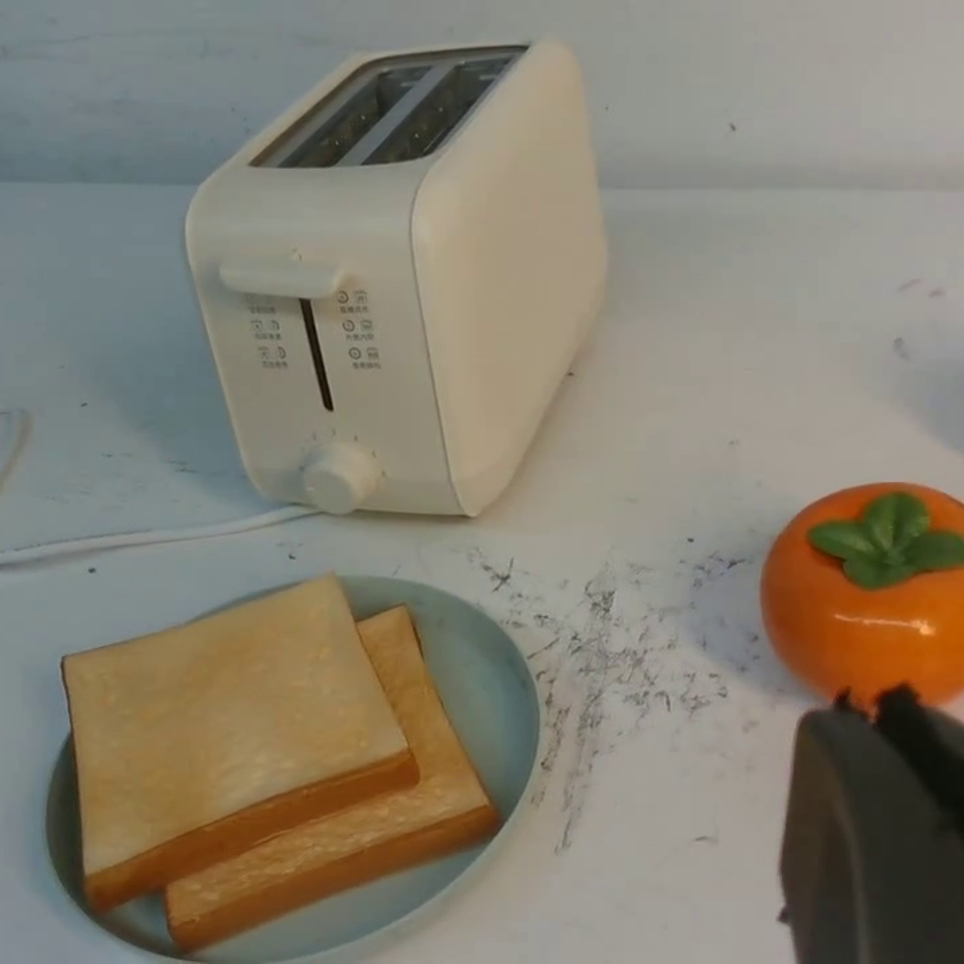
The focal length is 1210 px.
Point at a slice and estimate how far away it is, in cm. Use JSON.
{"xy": [234, 720], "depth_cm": 44.8}
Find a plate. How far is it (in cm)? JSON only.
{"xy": [478, 667], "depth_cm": 48.7}
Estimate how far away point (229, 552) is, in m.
0.595
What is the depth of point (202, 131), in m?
1.069
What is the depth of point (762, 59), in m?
0.788
